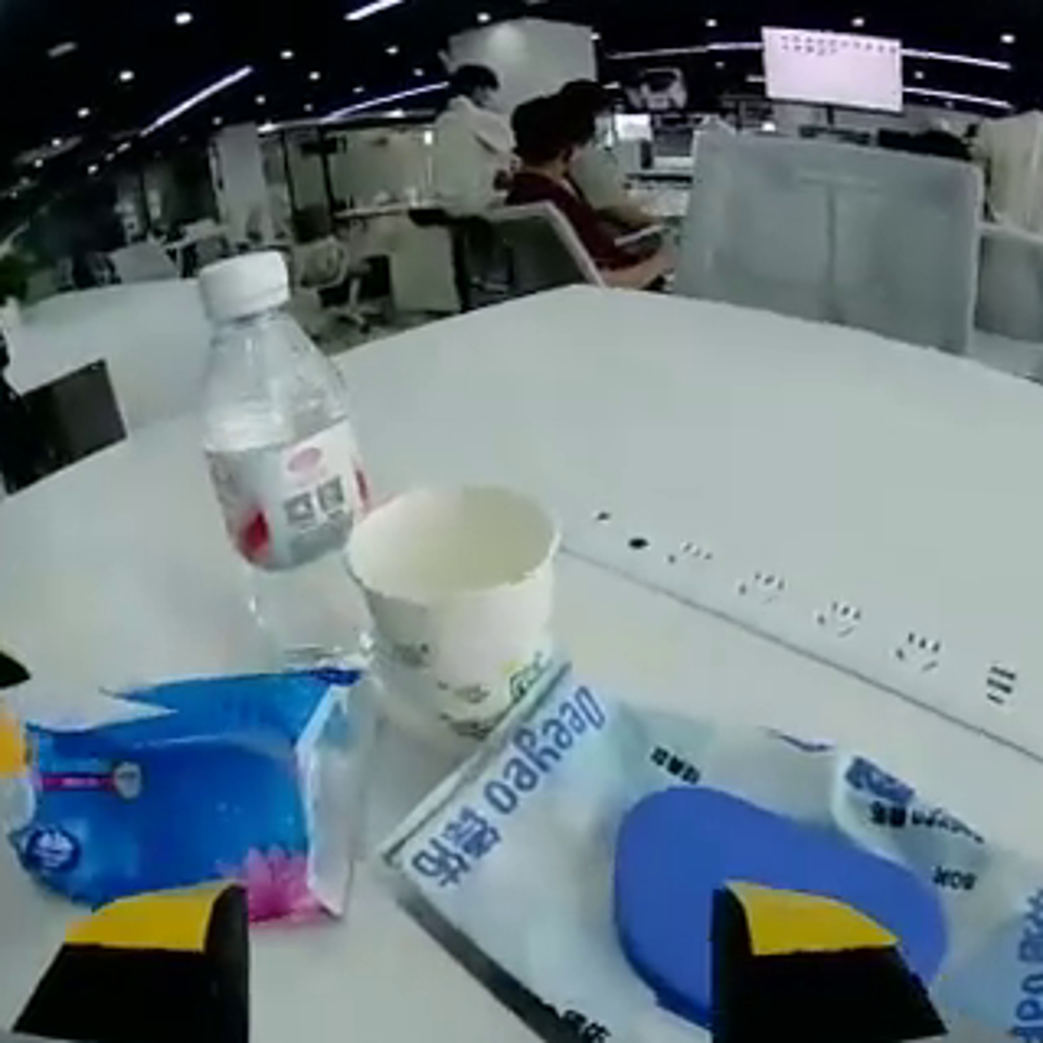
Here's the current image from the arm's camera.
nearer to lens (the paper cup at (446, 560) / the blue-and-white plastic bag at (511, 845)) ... the blue-and-white plastic bag
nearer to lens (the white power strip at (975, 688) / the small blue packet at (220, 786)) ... the small blue packet
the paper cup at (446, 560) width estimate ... 5.8 cm
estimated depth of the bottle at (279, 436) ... 24.6 cm
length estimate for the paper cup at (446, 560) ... 8.9 cm
